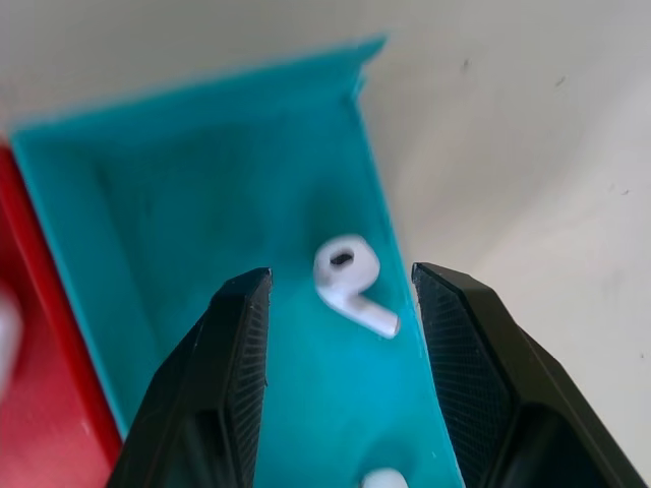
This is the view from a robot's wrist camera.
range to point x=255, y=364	7.9 cm
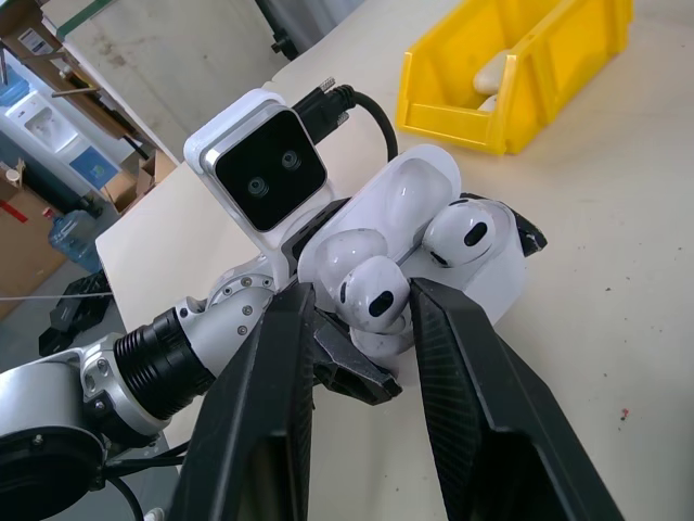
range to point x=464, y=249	10.7 cm
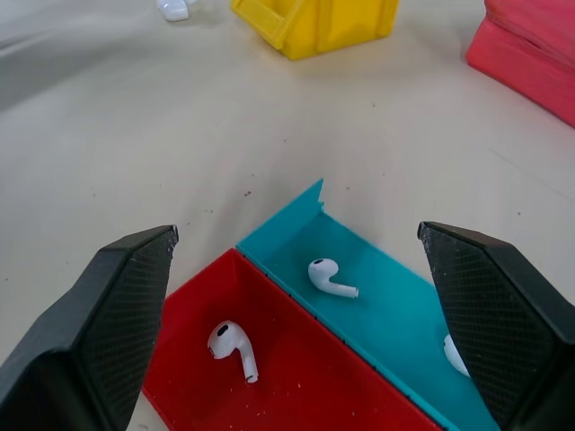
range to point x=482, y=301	7.2 cm
